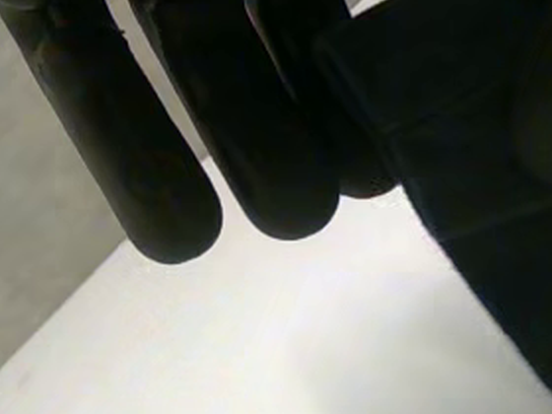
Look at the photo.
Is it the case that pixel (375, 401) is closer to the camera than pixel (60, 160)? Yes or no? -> yes
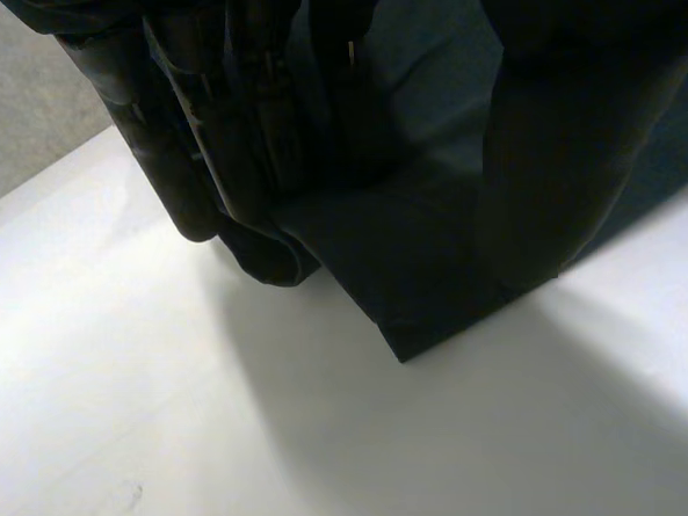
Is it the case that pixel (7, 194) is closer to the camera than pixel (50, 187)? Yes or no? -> no
